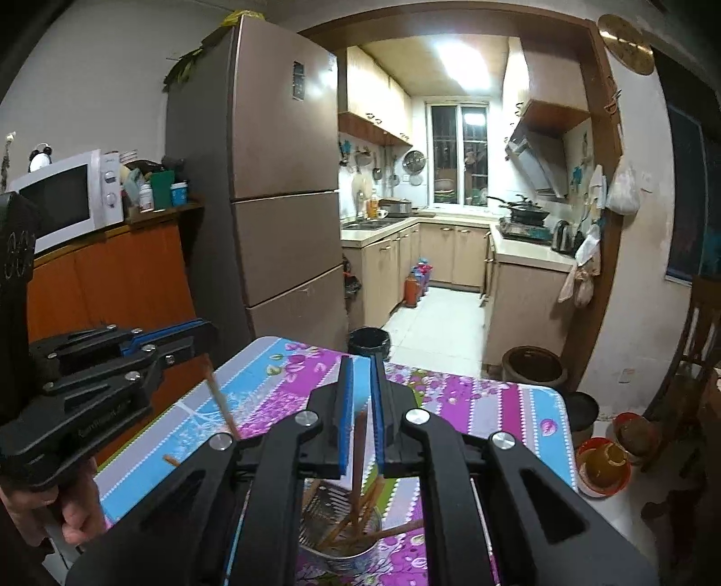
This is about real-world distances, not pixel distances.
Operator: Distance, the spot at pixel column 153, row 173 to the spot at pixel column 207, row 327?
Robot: ~896 millimeters
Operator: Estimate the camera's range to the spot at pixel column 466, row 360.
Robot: ~1803 millimeters
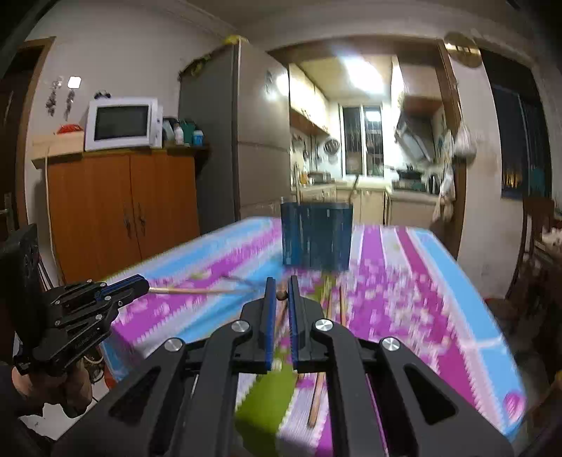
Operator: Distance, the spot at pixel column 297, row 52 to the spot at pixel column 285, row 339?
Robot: ~2072 millimeters
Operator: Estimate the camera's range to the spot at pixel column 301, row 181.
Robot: ~3190 millimeters
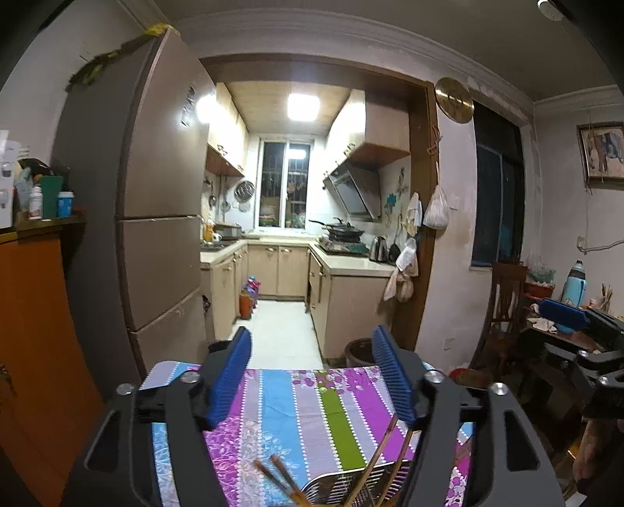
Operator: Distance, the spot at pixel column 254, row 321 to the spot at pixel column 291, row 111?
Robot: ~2394 millimeters
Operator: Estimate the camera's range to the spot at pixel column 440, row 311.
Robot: ~1429 millimeters
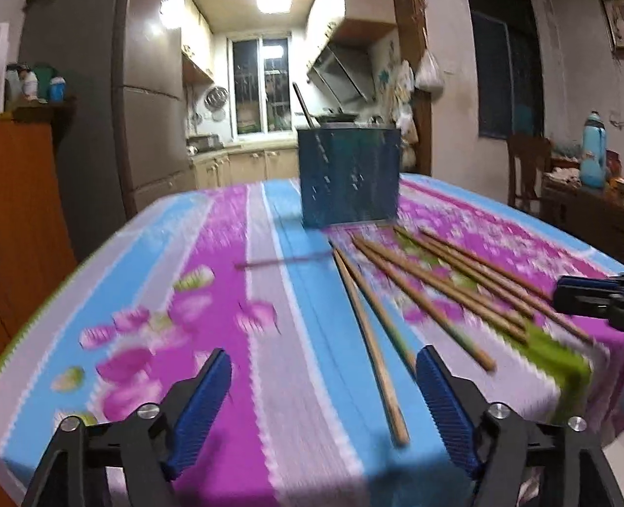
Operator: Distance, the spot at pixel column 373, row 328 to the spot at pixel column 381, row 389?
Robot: ~58 millimeters
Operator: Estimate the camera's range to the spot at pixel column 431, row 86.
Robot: ~1370 millimeters
